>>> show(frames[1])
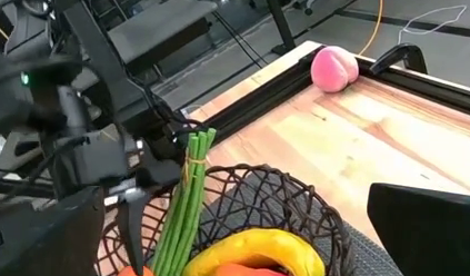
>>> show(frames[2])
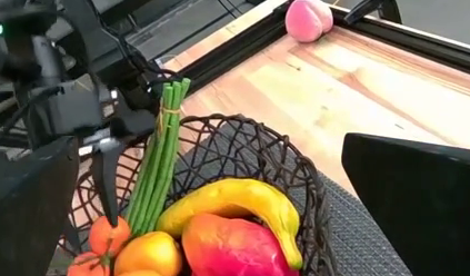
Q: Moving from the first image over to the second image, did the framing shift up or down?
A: down
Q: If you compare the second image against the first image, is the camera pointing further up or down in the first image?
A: up
